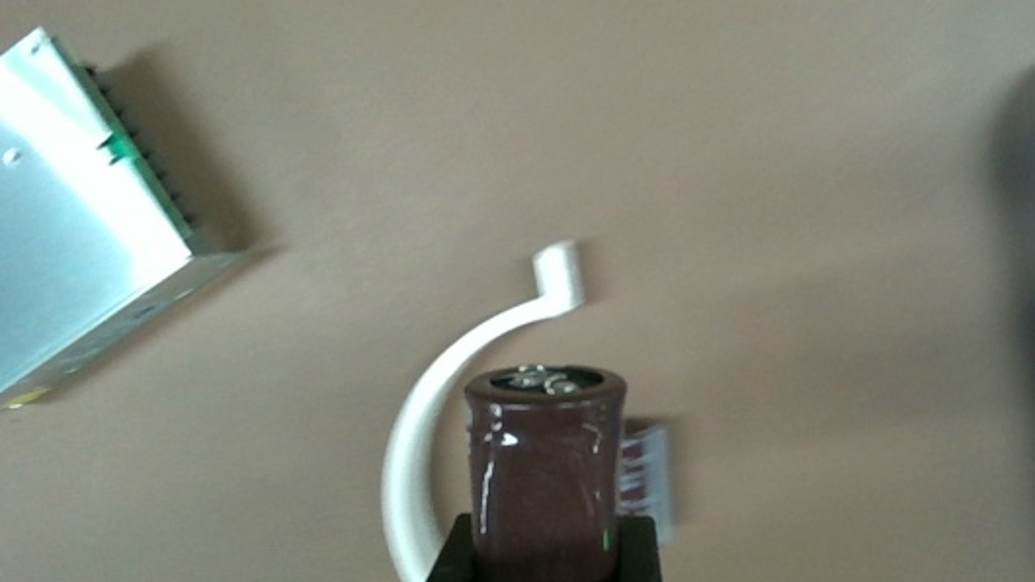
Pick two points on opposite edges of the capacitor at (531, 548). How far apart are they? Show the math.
Actual span ≈ 2.5 cm
Edges: (475, 548), (618, 548)
Span in the image = 618 − 475 = 143 px
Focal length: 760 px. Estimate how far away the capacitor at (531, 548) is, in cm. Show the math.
Depth = focal length × actual span / span in the image = 760 × 2.5 / 143 = 13.3 cm
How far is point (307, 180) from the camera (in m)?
0.308
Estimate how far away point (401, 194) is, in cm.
30.5
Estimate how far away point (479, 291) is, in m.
0.307
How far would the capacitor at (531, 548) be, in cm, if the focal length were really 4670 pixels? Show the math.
Depth = focal length × actual span / span in the image = 4670 × 2.5 / 143 = 81.6 cm
